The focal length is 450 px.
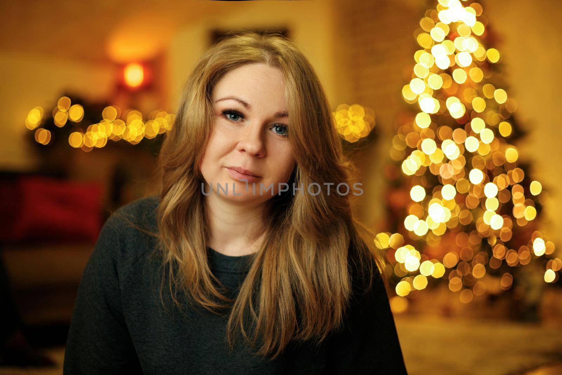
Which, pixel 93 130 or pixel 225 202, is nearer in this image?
pixel 225 202

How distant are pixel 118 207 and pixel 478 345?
2.37 meters

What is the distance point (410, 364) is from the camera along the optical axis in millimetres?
2152

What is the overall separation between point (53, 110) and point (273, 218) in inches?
105

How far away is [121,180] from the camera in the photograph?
3104 mm

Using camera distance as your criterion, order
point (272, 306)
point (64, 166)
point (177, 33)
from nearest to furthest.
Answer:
point (272, 306)
point (64, 166)
point (177, 33)

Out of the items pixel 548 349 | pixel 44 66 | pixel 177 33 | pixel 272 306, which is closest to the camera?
pixel 272 306

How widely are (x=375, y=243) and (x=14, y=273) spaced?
73.5 inches

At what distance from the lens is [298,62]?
1033 millimetres

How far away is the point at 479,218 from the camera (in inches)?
104

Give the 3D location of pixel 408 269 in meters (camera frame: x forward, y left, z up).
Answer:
(2.72, -0.77, -0.50)

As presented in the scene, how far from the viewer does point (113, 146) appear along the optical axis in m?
3.15

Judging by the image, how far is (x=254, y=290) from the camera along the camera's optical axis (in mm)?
1048

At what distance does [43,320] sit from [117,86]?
8.16ft

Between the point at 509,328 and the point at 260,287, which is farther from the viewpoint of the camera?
the point at 509,328

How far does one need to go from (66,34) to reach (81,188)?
1952 mm

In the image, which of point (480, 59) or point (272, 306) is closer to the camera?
point (272, 306)

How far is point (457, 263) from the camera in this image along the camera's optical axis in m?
2.69

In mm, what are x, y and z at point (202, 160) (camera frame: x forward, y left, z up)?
(1033, 181, 62)

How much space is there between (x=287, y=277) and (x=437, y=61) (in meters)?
2.11

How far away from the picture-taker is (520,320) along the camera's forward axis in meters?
2.85

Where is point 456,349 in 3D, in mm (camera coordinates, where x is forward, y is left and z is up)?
(2375, -929, -857)

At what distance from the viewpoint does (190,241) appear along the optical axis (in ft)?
3.53
